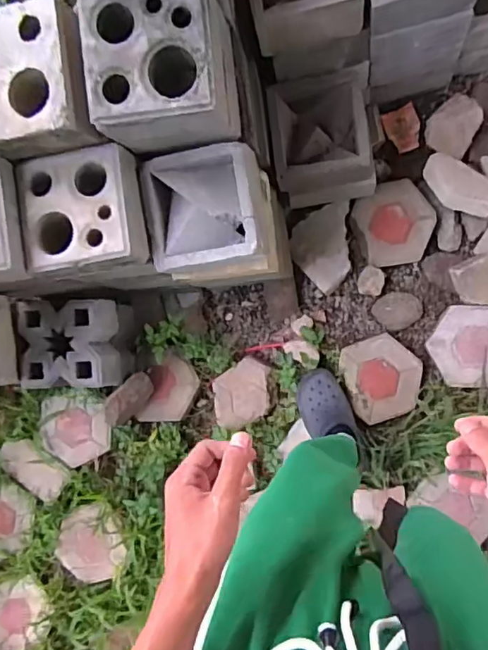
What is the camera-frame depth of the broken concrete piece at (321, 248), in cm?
134.1
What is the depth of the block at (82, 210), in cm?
96.3
